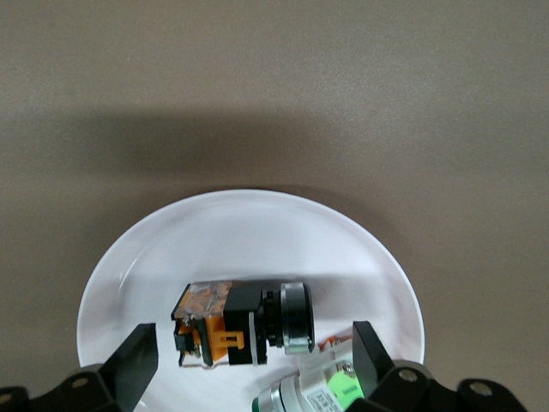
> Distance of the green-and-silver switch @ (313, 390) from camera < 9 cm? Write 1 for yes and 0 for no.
0
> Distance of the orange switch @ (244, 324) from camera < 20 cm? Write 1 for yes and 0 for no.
1
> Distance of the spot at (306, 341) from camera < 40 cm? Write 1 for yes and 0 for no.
1
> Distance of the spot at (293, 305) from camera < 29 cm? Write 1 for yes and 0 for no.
1
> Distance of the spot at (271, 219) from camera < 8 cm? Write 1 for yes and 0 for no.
0
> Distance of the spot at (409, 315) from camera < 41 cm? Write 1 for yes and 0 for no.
1
